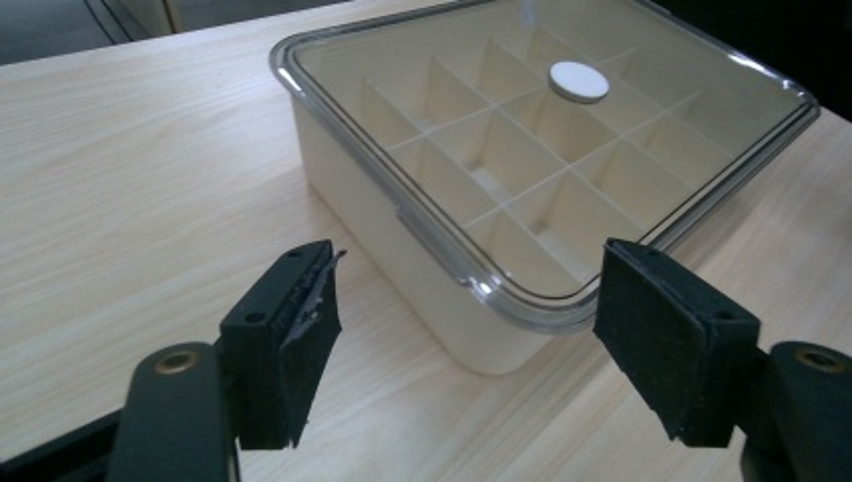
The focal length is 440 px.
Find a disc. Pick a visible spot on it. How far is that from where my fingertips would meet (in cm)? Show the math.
Where the fingertips would meet: pixel (463, 270), depth ~ 11.4 cm
Disc: pixel (579, 83), depth ~ 24.9 cm
Ahead = object depth - fingertip depth = 24.9 - 11.4 = 13.5 cm
Right of the fingertips ~ 7.8 cm
Down from the fingertips ~ -9.8 cm
Total distance = sqrt(ahead**2 + right**2 + down**2) = sqrt(13.5**2 + 7.8**2 + (-9.8)**2) = 18.4 cm
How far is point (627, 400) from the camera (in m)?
0.227
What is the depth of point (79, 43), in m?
1.288
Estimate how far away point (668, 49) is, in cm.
33.7
